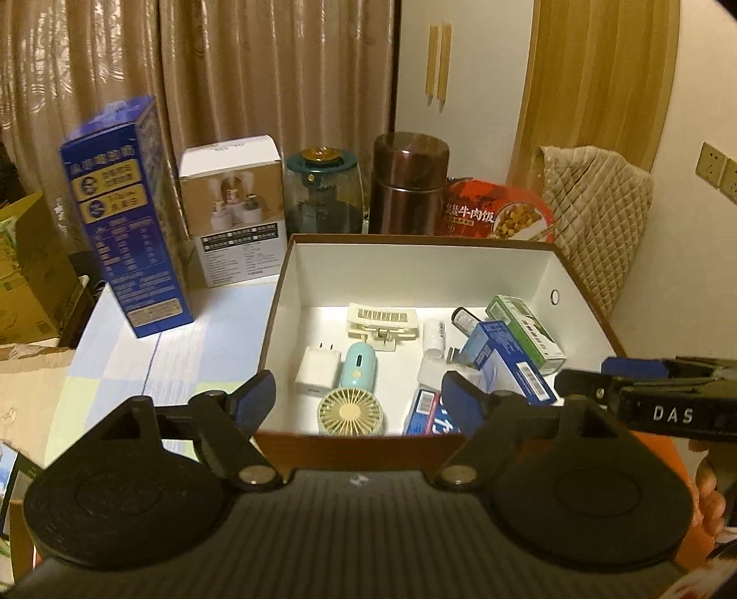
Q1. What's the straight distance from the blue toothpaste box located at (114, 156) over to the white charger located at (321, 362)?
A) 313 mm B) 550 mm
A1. A

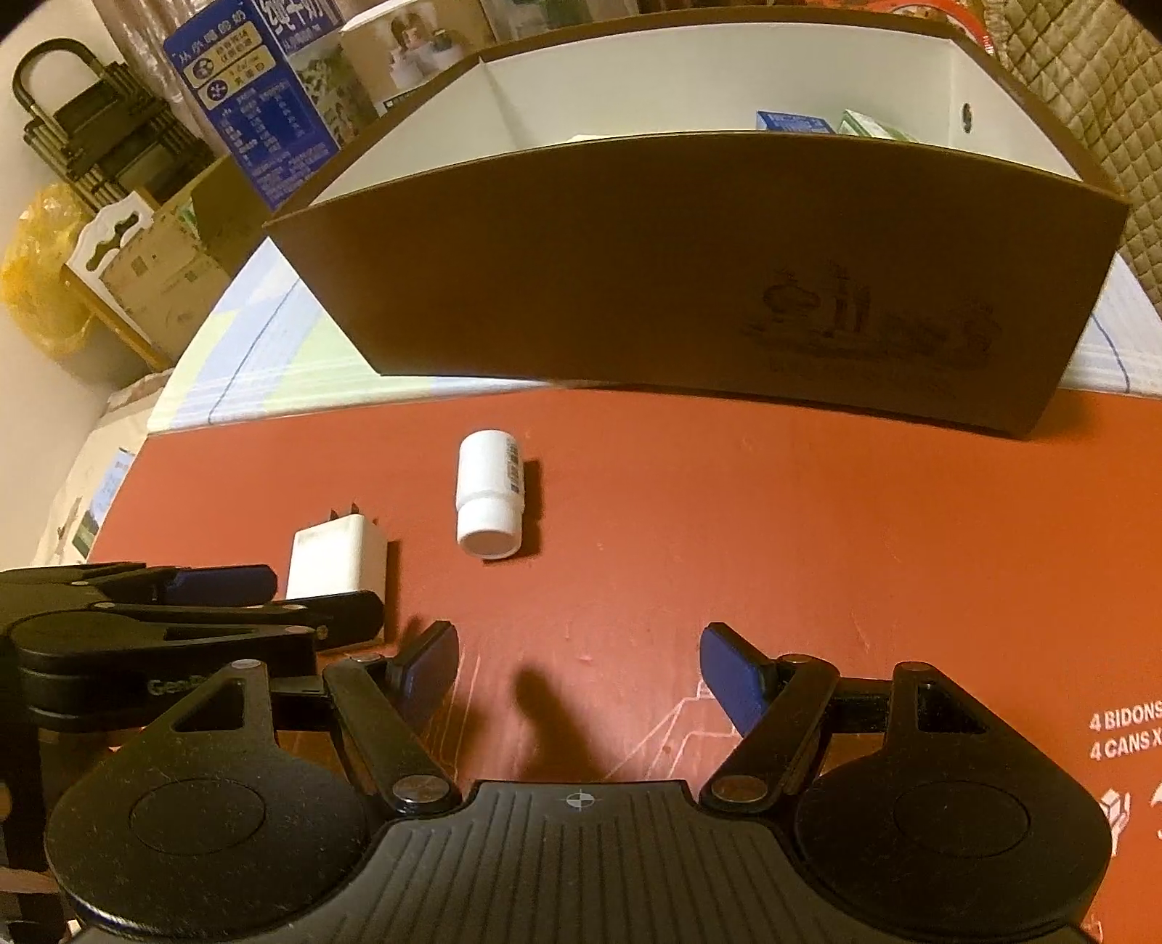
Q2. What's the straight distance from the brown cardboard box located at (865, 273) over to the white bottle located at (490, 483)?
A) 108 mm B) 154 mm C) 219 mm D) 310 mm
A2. B

